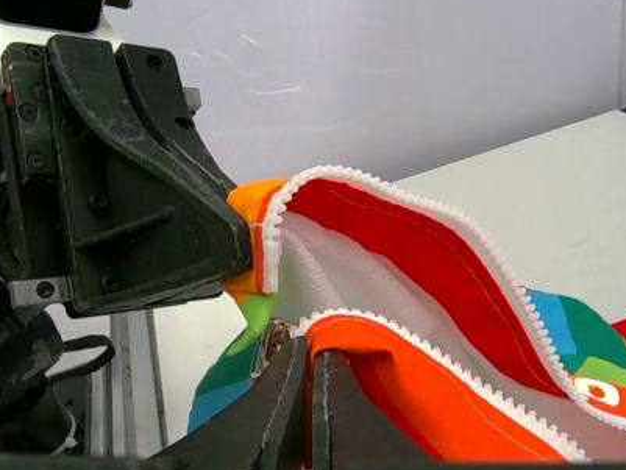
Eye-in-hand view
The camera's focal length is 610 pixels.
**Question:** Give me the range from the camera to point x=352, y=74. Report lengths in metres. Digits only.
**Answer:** 0.759

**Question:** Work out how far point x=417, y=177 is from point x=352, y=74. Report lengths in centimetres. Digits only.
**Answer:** 15.2

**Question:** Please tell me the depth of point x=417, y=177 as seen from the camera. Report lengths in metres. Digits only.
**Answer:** 0.794

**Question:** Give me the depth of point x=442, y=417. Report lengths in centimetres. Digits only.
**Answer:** 13.6

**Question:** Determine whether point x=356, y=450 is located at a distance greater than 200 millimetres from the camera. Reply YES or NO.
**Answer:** NO

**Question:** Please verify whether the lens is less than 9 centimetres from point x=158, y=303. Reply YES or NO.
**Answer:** NO

